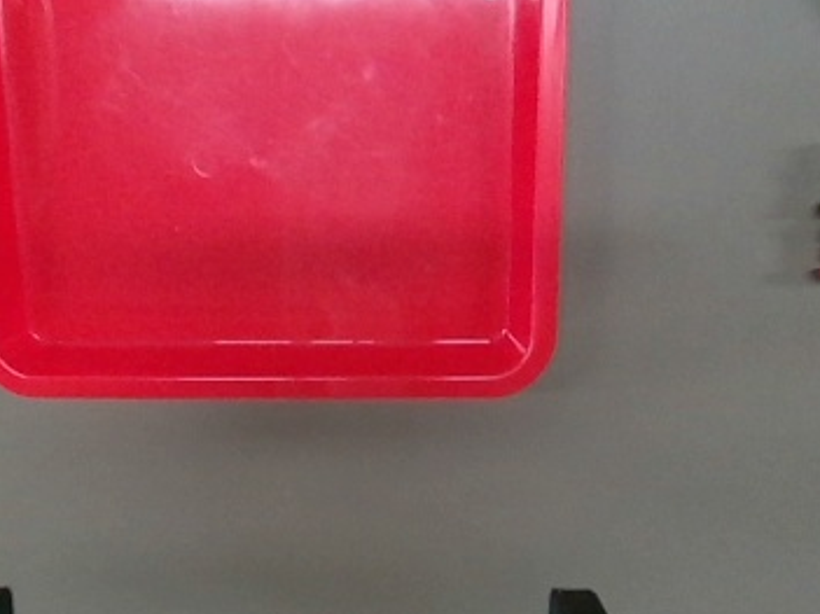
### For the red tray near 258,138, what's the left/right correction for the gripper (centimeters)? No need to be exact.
Left: 4 cm

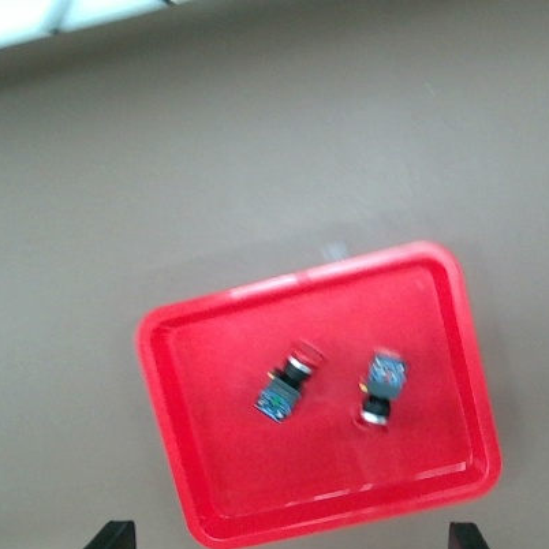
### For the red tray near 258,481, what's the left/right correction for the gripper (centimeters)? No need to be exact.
Left: 7 cm

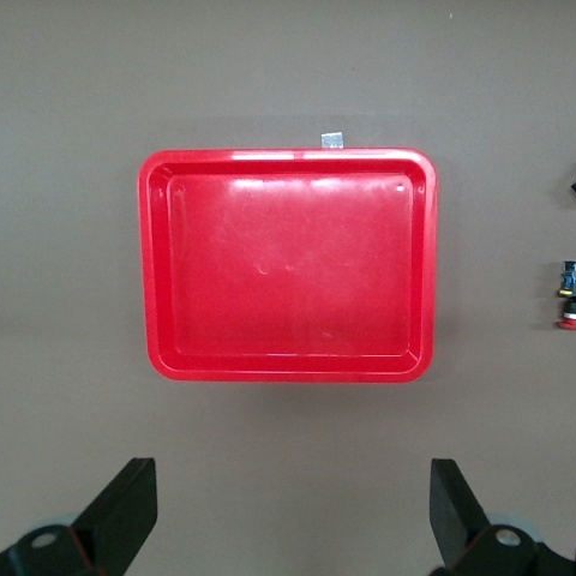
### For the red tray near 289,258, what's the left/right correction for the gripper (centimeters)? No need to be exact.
Left: 3 cm

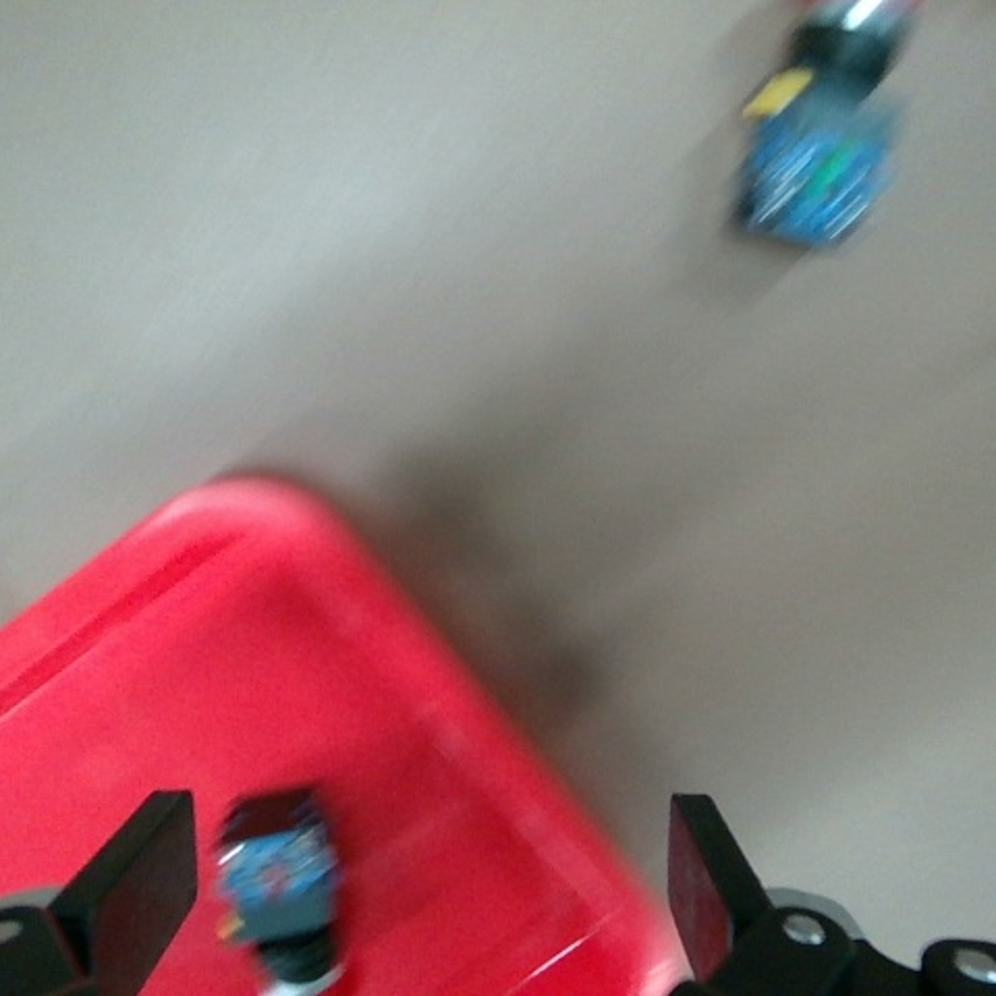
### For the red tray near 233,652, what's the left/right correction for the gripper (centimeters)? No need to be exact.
Left: 8 cm

